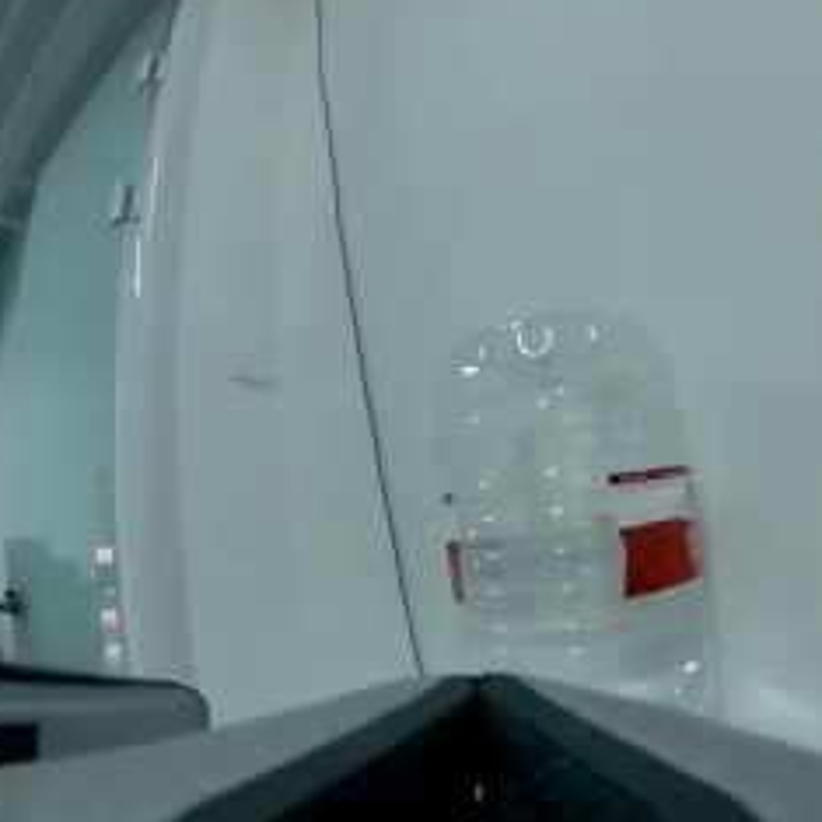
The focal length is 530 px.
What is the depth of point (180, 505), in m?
0.781
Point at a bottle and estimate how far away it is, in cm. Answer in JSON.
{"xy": [564, 501], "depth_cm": 42.7}
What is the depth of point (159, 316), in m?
0.811
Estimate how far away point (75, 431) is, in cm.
88.3
